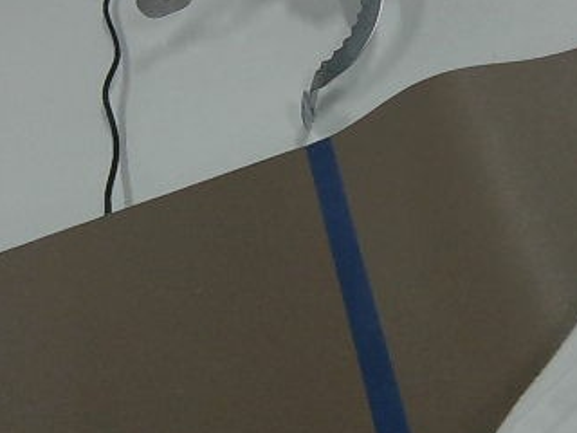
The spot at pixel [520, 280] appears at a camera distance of 26.4 cm.
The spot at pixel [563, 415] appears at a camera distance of 22.3 cm.
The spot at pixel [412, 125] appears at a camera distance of 30.7 cm.
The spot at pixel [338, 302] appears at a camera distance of 28.0 cm.
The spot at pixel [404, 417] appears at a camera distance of 25.1 cm.
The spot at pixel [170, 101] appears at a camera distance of 51.5 cm.
